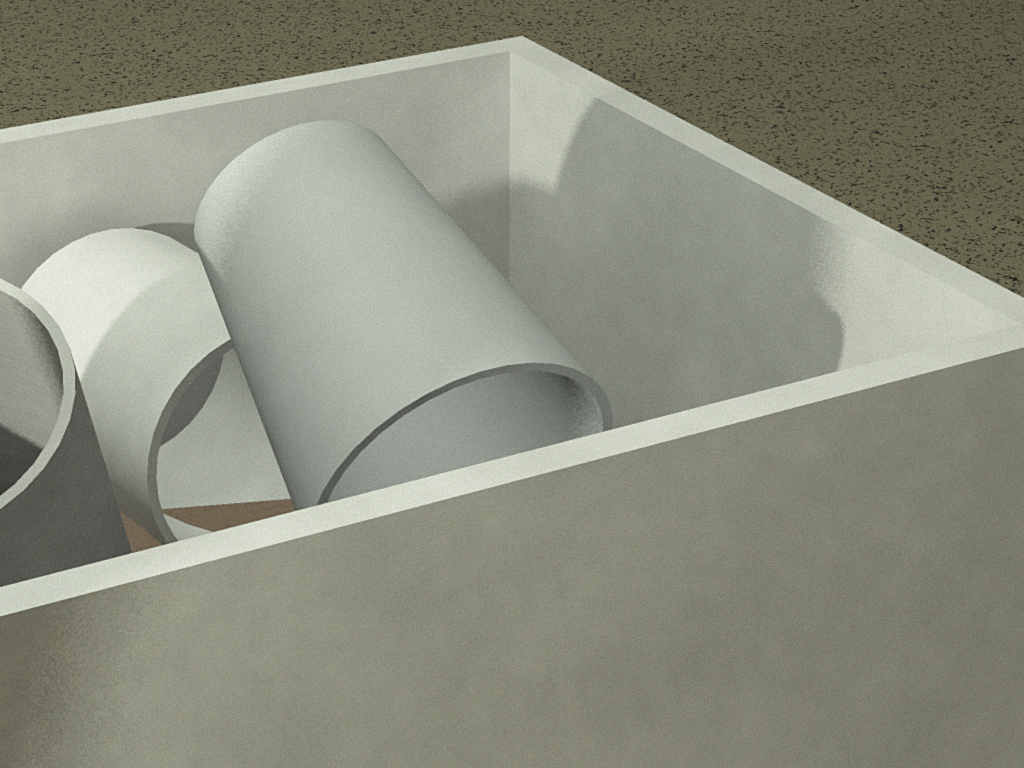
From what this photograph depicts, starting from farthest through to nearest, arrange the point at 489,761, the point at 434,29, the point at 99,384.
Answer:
1. the point at 434,29
2. the point at 99,384
3. the point at 489,761

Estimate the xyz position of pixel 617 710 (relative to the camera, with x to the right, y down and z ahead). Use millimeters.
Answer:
(27, 84, 728)

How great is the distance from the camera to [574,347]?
98.9cm

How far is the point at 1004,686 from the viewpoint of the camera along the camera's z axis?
31.54 inches

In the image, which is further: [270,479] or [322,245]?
[270,479]

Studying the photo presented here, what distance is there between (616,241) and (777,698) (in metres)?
0.24

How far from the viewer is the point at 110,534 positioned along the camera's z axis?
0.74 meters

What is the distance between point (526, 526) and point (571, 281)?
0.30 meters

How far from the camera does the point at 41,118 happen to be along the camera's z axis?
1.58 metres

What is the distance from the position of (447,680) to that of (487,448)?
117mm

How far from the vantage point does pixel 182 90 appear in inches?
63.87

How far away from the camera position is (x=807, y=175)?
1.50 m

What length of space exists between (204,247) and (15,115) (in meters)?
0.82

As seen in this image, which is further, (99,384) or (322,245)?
(99,384)

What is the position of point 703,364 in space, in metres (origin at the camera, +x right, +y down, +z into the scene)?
(0.062, -0.006, 0.917)

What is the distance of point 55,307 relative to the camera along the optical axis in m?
0.88

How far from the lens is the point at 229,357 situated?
94.4 cm
